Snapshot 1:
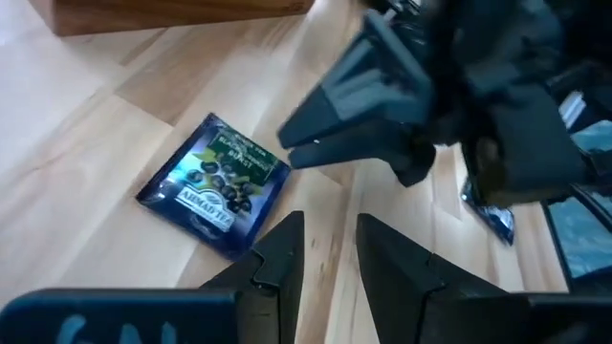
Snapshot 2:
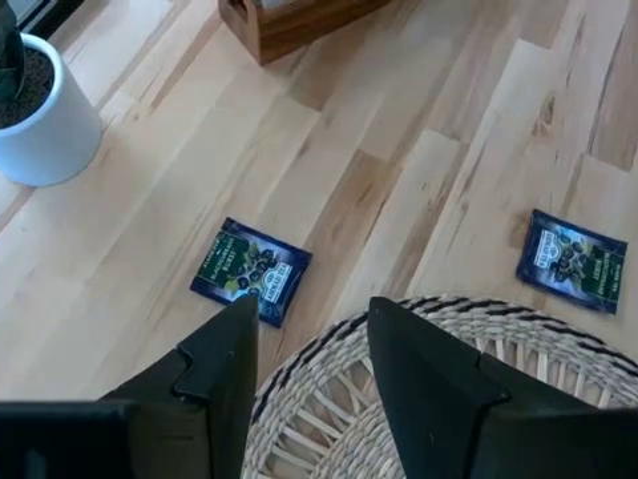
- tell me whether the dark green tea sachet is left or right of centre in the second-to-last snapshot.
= left
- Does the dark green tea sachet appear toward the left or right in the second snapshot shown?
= right
